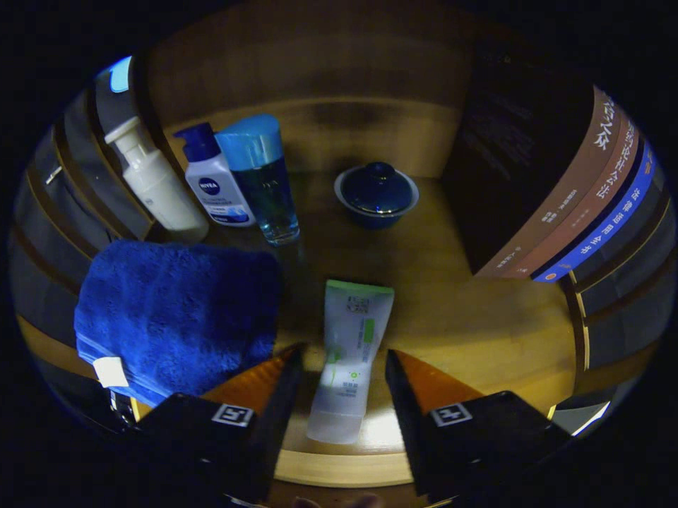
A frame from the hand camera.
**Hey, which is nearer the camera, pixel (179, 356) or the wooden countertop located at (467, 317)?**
pixel (179, 356)

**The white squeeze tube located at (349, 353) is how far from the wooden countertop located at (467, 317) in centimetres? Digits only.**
11.1

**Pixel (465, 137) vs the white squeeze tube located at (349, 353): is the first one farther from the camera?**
Yep

